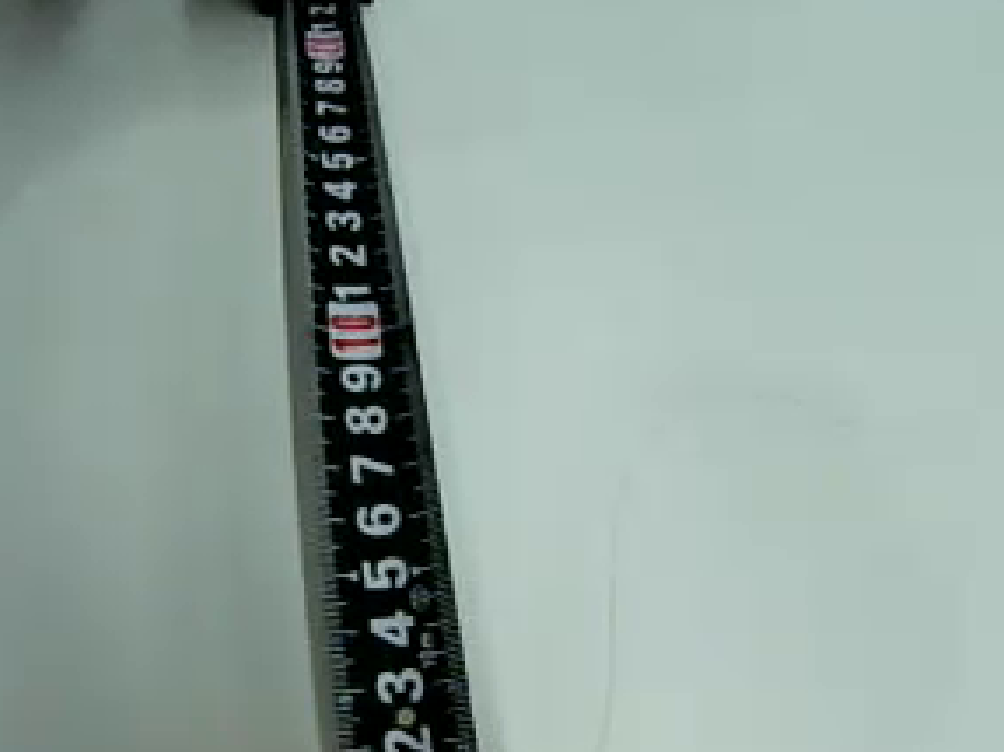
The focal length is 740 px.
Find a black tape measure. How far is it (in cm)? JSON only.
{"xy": [383, 585], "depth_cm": 12.5}
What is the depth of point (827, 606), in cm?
14.1
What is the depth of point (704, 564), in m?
0.145
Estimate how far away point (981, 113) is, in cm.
19.6
